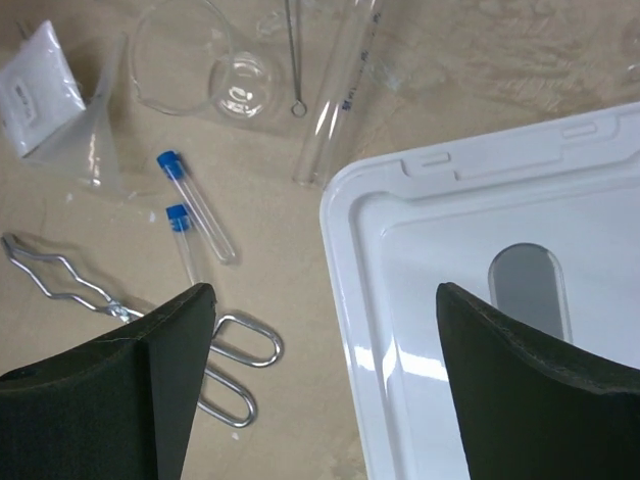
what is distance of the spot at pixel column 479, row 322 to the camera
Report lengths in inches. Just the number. 4.2
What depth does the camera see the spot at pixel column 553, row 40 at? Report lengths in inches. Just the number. 9.2
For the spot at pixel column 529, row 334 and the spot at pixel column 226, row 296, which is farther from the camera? spot at pixel column 226, row 296
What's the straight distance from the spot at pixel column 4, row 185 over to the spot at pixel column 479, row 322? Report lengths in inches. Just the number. 14.7
